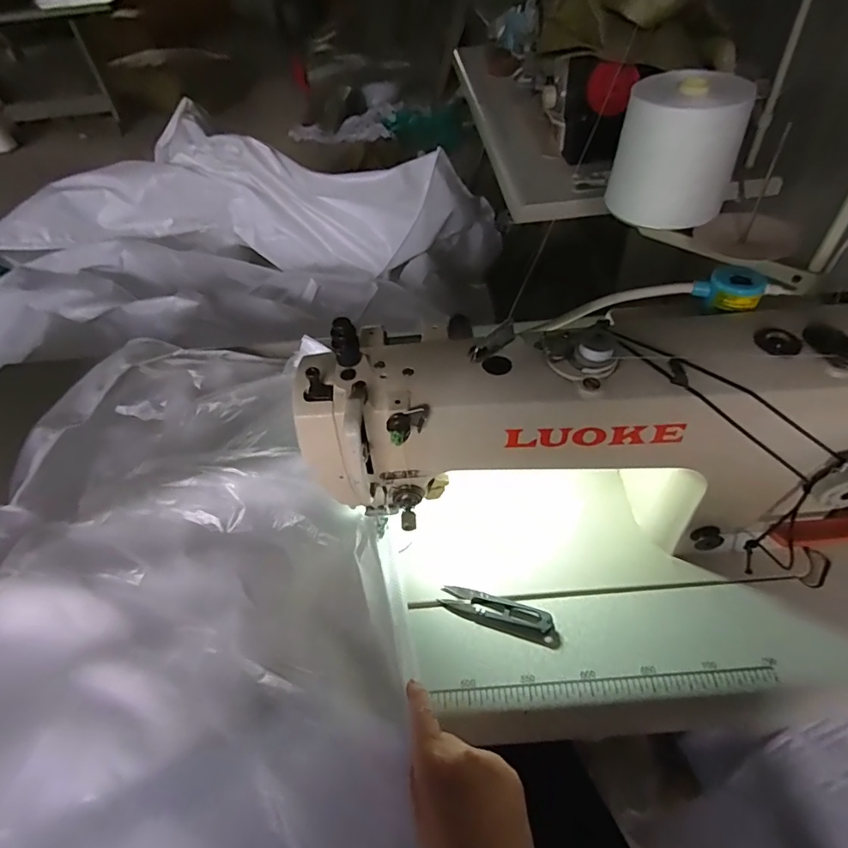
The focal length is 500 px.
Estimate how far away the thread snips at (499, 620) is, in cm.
46.1
